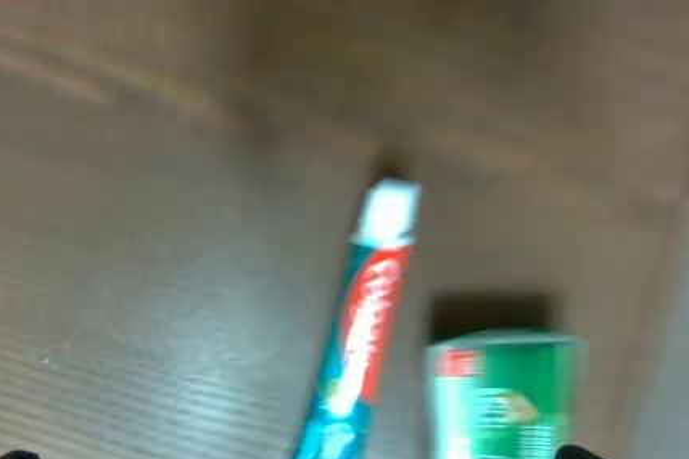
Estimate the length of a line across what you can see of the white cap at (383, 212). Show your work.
True span ≈ 2.1 cm
Opposite edges: (362, 208), (414, 218)
Span in the image = √((414 − 362)² + (218 − 208)²) = 53 px
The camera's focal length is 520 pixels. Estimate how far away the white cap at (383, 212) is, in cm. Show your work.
Distance = focal length × true span / span in the image = 520 × 2.1 / 53 = 20.6 cm
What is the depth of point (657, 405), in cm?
24.0
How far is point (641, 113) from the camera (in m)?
0.213
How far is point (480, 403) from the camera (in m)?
0.213
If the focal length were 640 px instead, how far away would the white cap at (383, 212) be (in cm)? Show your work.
Distance = focal length × true span / span in the image = 640 × 2.1 / 53 = 25.4 cm
